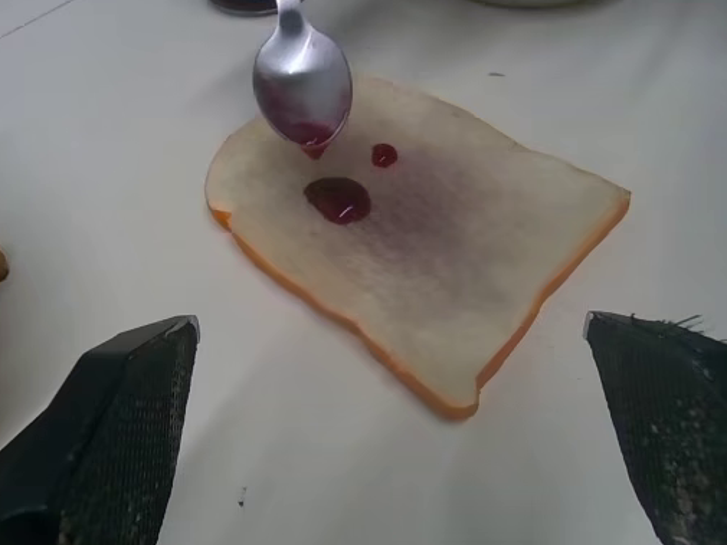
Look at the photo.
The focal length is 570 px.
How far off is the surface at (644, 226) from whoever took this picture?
Roughly 21.1 centimeters

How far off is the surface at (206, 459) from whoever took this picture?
Roughly 15.8 centimeters

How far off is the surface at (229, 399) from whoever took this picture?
Roughly 17.0 centimeters

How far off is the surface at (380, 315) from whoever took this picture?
Roughly 17.3 centimeters

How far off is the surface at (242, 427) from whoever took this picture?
Roughly 16.4 centimeters

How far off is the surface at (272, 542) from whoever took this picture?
Roughly 14.5 centimeters

